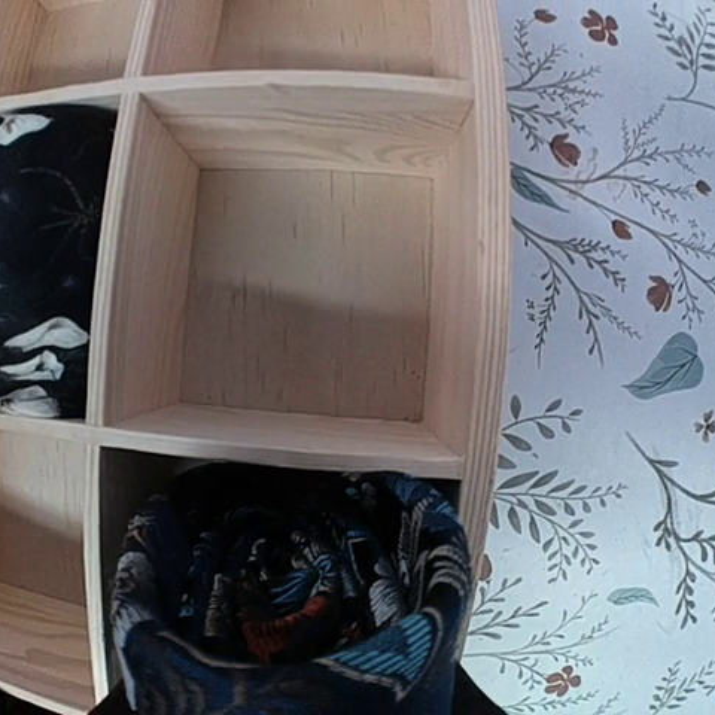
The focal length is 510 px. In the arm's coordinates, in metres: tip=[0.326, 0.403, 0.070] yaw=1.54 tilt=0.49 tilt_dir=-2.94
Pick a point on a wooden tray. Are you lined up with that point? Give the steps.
Wooden tray: at (301, 297)
Going straight down, the gripper lands at: (292, 614)
Error right in the picture ≈ -0.001 m
Error up in the picture ≈ 0.071 m
Picture right, in the arm's axes = (cos(yaw), sin(yaw)) = (cos(1.54), sin(1.54)) = (0.031, 1.000)
Picture up, in the arm's axes = (-sin(yaw), cos(yaw)) = (-1.000, 0.031)
Move = error right × picture right + error up × picture up = -0.001 × (0.031, 1.000) + 0.071 × (-1.000, 0.031) = (-0.071, 0.001) m
New position = tip + move = (0.326, 0.403) + (-0.071, 0.001) = (0.255, 0.404) m
Length of the move = √((-0.071)² + 0.001²) = 0.071 m
Lined up (within 0.02 m)? 0.071 ≥ 0.02, so no
